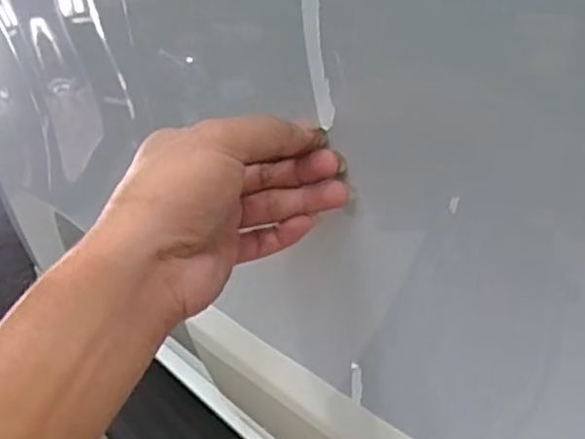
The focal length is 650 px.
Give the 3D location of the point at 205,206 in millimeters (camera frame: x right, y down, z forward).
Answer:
(-38, -6, 290)

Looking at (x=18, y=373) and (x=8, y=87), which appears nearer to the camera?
(x=18, y=373)

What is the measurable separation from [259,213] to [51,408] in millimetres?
149

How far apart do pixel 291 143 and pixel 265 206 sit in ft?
0.157

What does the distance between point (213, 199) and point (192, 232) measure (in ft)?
0.057

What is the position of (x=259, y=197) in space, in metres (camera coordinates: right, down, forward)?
(-0.019, -0.012, 0.365)

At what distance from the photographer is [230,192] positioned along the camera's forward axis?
11.84 inches

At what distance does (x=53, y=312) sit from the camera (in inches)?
10.64

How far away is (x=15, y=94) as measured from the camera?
121.8 centimetres

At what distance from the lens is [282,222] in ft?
1.215

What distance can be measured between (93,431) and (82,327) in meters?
0.050

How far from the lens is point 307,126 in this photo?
1.118ft

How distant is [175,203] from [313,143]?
0.095m

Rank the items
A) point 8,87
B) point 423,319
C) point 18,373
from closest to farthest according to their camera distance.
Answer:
1. point 18,373
2. point 423,319
3. point 8,87

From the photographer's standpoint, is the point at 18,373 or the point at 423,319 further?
the point at 423,319

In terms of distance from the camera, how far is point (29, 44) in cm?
122.8

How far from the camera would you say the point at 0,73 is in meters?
1.188

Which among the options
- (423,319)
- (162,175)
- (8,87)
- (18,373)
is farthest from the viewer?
(8,87)

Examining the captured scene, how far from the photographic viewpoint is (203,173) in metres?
0.288

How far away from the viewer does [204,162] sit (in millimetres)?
290

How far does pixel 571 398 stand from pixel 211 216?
1.689ft

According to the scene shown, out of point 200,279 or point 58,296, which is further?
point 200,279

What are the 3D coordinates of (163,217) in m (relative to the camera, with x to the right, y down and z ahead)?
(-0.055, -0.001, 0.281)
